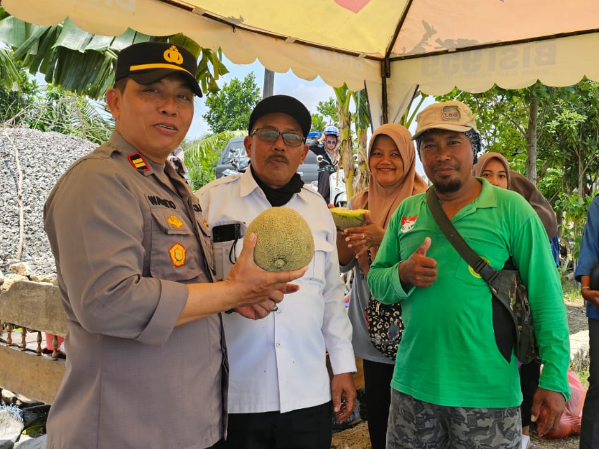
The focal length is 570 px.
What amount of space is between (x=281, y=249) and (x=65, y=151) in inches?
617

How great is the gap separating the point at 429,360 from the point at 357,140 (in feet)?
23.7

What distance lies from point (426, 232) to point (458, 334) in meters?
0.46

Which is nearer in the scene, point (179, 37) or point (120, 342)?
point (120, 342)

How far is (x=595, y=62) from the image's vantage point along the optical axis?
14.3 ft

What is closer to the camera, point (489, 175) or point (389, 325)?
point (389, 325)

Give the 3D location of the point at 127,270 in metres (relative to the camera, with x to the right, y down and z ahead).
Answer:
(-0.45, 0.12, 1.59)

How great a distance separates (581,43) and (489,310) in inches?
128

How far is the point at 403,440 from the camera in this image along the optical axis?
8.01 feet

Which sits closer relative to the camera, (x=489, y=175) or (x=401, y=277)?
(x=401, y=277)

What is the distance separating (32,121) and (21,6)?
22.2 m

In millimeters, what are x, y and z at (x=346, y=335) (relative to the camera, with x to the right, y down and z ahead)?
(213, 481, 2492)

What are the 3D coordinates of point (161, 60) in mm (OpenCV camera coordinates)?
(-415, -504, 1799)

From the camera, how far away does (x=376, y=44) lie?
5270 millimetres

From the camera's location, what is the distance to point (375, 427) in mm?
3251

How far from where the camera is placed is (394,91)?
219 inches

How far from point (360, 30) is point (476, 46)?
1.06m

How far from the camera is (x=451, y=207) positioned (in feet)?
8.05

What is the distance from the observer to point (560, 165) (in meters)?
11.2

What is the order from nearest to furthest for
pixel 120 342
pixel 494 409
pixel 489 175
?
1. pixel 120 342
2. pixel 494 409
3. pixel 489 175

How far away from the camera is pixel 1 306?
16.1ft

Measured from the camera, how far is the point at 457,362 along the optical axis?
227cm

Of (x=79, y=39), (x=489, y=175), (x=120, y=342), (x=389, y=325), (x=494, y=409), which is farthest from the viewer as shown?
(x=79, y=39)
